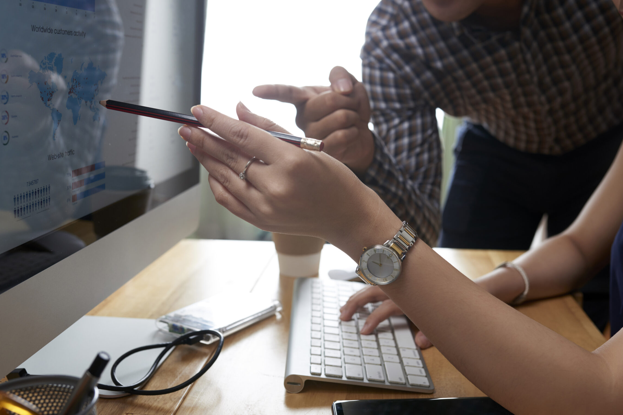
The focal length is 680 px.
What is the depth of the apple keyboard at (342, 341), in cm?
74.0
